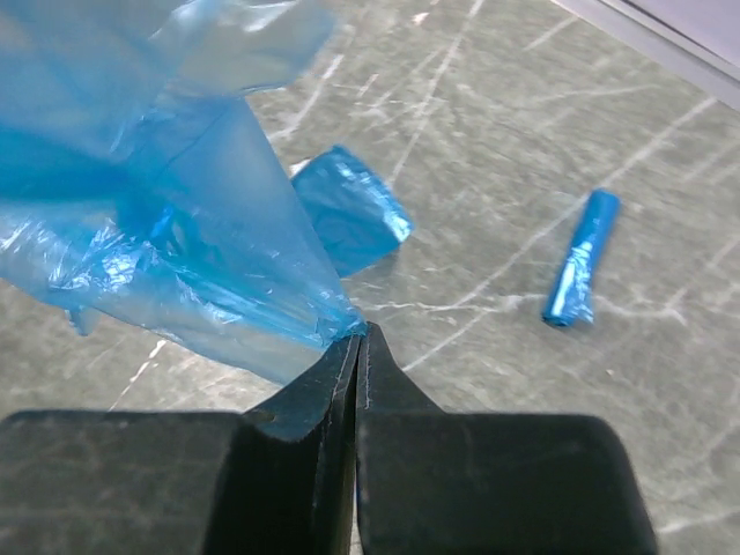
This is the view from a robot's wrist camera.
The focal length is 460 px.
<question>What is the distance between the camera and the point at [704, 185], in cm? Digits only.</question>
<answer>41</answer>
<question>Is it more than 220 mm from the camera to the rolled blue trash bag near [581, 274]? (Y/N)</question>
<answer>Y</answer>
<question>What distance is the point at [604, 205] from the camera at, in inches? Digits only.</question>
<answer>15</answer>
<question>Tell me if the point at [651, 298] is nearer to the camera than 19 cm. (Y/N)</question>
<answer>N</answer>
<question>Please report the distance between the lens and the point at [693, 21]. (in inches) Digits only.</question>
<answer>17</answer>
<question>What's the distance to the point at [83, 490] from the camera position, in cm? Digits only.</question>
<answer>3</answer>
